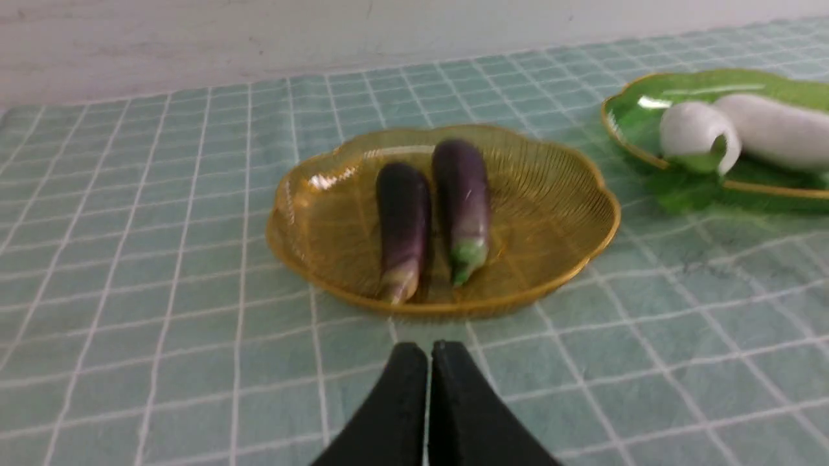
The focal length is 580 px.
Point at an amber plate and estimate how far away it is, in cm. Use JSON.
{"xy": [557, 214], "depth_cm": 45.0}
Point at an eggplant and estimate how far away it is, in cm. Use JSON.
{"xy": [404, 198], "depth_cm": 41.9}
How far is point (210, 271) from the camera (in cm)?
42.4
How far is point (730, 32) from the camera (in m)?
0.812
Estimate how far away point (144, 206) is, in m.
0.504
